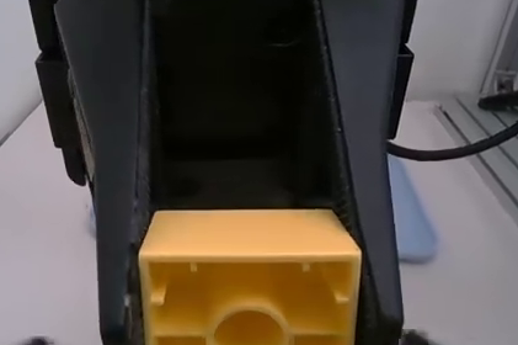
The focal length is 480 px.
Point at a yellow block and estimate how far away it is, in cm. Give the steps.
Position in the image: (251, 291)
Edges: (147, 343), (352, 343)
Size in pixels = 352 - 147 = 205 px
Actual size ~ 3.1 cm
Depth = focal length * actual size / size in pixels = 480 * 3.1 / 205 = 7.3 cm
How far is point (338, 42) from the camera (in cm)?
9.8
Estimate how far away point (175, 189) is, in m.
0.14
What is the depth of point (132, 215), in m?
0.07
